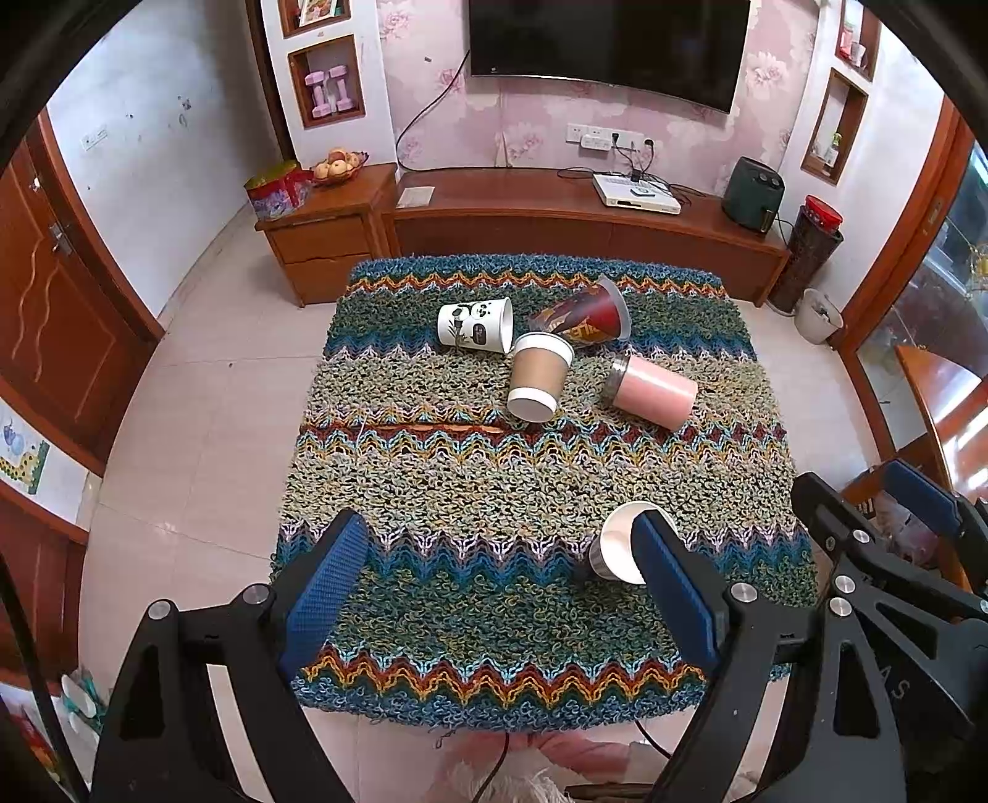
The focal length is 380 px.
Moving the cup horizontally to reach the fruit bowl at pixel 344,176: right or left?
left
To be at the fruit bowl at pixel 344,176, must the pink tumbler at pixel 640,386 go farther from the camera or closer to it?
farther
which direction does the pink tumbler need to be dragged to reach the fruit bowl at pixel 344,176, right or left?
left
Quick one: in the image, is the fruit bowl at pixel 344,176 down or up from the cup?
up
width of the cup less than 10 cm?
yes
